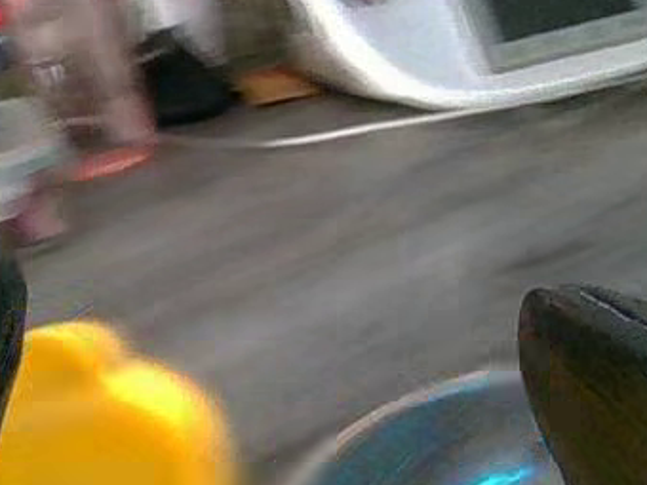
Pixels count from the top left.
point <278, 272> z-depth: 35.9 centimeters.
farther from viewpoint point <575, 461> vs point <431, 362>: Point <431, 362>.
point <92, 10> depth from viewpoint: 50.0 centimeters.
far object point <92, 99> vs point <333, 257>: Point <92, 99>.
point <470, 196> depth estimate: 39.9 centimeters.
